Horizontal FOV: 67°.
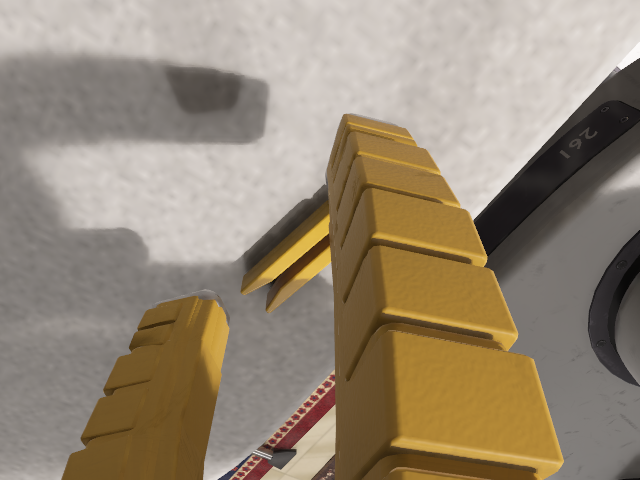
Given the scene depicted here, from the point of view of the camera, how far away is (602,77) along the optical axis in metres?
0.15

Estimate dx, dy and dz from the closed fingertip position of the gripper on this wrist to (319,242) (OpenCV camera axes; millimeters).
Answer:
(-1, -13, 36)

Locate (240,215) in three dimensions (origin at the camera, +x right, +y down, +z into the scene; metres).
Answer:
(-0.029, -0.009, 0.174)

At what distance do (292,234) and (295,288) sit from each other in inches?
0.79

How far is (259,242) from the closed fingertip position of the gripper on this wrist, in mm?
47

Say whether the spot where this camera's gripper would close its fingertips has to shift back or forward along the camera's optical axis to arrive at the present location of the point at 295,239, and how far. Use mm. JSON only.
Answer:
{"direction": "forward", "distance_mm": 29}

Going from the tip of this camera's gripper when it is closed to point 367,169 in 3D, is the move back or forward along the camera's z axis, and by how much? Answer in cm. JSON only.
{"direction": "back", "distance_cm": 6.1}

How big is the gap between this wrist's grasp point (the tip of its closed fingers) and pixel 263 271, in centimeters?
3.9

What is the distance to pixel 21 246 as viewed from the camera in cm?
17.8

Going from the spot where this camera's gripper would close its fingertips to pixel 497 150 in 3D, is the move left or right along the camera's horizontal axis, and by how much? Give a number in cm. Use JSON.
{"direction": "right", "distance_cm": 6.0}

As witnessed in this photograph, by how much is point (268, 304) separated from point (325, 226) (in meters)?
0.04

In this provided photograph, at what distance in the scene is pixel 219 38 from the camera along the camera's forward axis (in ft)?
0.47

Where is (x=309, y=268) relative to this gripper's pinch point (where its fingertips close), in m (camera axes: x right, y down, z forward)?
(-0.004, -0.004, 0.032)

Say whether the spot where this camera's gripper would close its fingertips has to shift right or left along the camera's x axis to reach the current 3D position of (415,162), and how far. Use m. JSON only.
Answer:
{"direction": "right", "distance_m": 0.017}

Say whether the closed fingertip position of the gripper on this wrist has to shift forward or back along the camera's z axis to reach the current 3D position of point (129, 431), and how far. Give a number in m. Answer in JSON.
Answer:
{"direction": "back", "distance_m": 0.038}

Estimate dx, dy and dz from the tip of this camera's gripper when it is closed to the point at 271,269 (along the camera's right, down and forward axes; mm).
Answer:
(-18, -4, 32)

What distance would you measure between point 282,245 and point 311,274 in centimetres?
1.5

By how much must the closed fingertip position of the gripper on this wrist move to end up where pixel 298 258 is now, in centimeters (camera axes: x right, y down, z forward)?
(-0.8, -0.8, 3.0)

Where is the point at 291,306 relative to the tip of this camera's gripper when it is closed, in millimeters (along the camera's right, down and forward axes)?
(-12, 13, 55)

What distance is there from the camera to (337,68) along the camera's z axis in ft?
0.49
